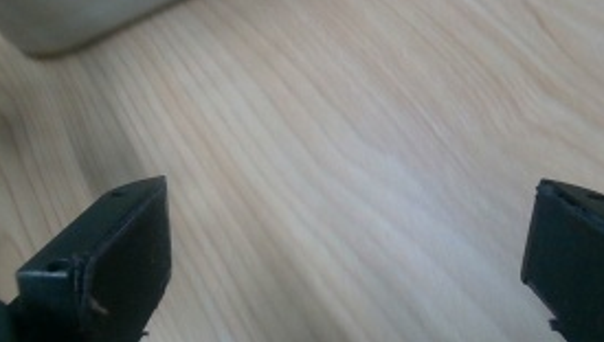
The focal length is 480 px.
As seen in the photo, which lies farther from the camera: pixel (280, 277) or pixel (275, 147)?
Pixel (275, 147).
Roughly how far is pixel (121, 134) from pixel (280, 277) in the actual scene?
9.1 cm.
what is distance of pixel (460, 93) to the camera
18.0 cm.
